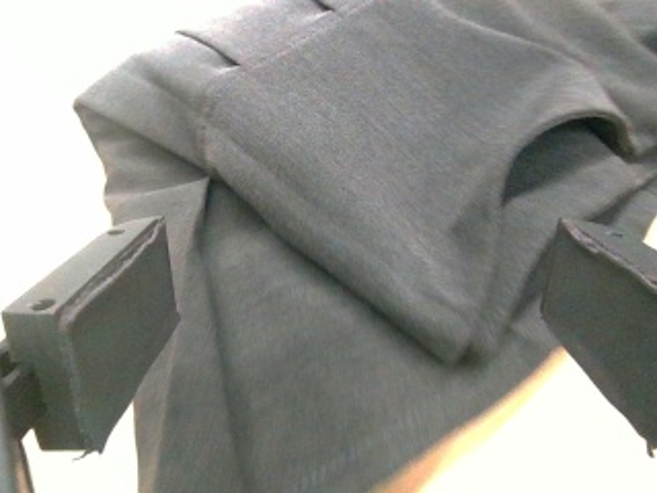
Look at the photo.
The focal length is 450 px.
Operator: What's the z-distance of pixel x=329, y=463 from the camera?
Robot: roughly 12.9 centimetres
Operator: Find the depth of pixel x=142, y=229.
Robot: roughly 9.3 centimetres
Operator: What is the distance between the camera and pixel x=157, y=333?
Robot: roughly 9.5 centimetres
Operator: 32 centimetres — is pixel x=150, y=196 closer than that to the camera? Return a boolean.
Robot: true
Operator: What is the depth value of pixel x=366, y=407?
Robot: roughly 13.8 centimetres
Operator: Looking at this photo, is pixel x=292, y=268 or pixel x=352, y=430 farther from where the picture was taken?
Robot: pixel x=292, y=268
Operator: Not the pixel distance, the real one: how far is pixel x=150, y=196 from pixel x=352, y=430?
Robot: roughly 12.2 centimetres
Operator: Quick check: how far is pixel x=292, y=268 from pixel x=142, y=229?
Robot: roughly 7.9 centimetres
